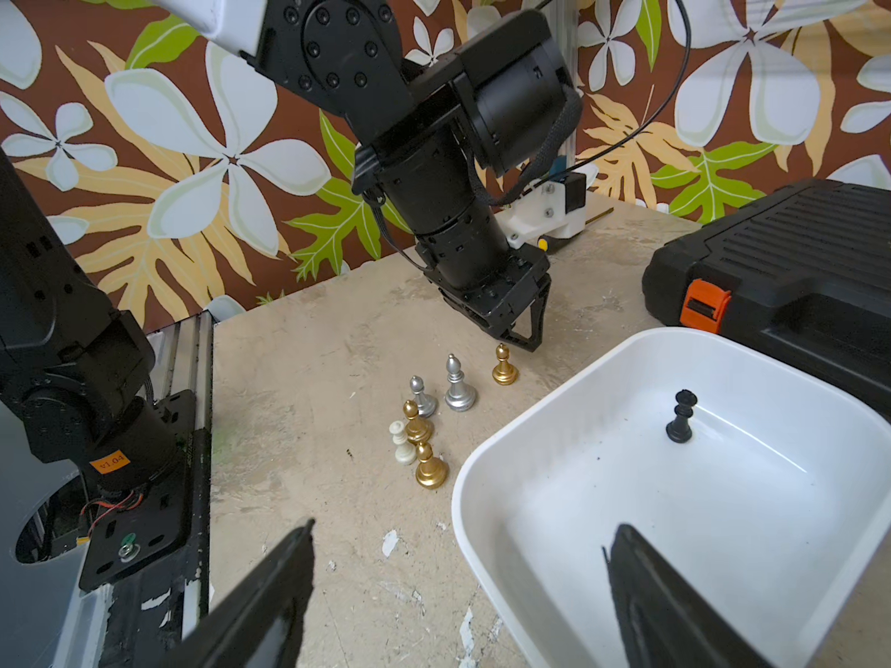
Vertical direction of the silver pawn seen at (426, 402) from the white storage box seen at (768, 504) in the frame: up
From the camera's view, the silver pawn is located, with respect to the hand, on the left.
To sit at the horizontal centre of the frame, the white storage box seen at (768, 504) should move left.
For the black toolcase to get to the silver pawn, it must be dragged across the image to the left.
